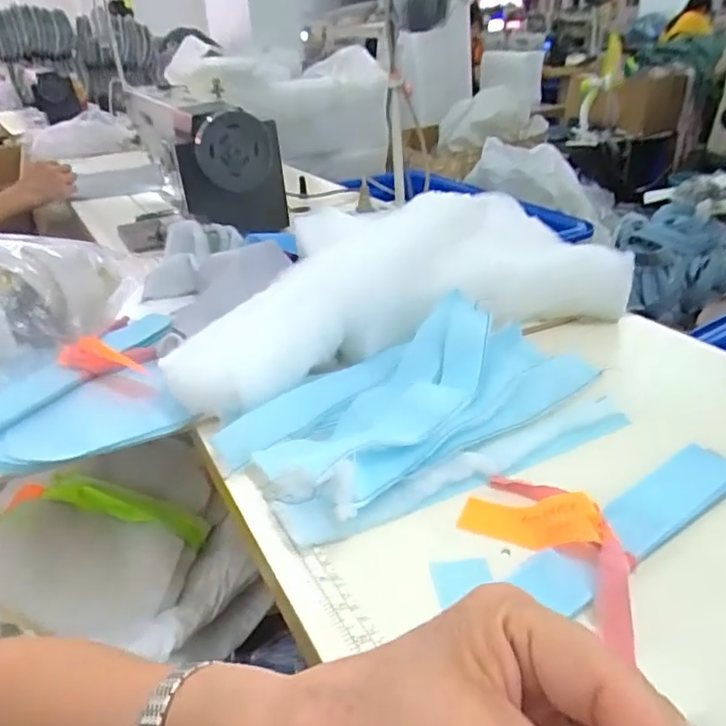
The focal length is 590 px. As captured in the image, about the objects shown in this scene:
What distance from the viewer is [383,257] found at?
2.018ft

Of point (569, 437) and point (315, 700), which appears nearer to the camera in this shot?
point (315, 700)

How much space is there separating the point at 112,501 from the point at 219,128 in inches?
21.71

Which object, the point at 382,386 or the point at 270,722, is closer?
the point at 270,722

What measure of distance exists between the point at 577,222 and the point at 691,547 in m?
1.125

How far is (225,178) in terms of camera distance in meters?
0.920

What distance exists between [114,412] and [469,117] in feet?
5.452

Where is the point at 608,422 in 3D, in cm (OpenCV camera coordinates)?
(21.5, 5.2, 51.9)

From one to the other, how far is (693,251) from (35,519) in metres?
1.384

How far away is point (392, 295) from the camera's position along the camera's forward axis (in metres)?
0.612

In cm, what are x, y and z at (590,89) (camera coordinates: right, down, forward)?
(96.7, -116.4, 251.9)

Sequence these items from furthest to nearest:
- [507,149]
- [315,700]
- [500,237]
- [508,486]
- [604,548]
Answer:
1. [507,149]
2. [500,237]
3. [508,486]
4. [604,548]
5. [315,700]

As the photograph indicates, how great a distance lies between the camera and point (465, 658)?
16.0cm

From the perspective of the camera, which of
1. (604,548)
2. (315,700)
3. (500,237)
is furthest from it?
(500,237)

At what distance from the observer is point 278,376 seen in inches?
22.06

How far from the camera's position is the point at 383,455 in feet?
1.520

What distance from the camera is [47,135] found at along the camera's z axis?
204.6 cm

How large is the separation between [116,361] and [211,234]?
30.3cm

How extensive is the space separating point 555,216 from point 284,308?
42.02 inches

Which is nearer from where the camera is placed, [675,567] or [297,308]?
[675,567]

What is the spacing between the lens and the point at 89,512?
2.118 feet

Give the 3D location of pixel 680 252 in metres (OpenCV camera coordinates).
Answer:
(0.733, -0.255, 1.367)

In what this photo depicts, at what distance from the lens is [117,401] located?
0.582 metres
